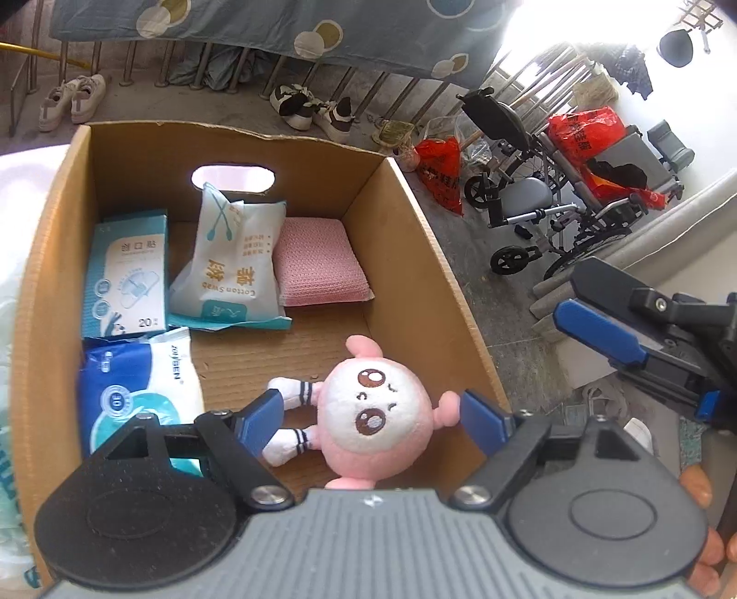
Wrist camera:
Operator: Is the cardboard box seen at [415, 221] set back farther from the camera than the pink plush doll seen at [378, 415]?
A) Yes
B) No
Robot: A)
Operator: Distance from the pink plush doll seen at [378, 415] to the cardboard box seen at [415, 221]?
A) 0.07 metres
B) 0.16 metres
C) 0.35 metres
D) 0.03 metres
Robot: B)
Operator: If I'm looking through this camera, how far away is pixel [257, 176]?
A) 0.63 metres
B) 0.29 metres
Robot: B)
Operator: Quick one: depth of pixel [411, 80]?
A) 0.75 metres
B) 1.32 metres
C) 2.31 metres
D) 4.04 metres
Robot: B)
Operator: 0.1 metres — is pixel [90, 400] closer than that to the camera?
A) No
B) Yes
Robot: A)
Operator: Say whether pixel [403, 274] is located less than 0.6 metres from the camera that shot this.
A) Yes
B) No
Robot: A)
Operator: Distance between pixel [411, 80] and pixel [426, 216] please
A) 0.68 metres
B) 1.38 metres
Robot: A)
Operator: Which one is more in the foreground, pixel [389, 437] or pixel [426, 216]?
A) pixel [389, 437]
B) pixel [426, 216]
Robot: A)
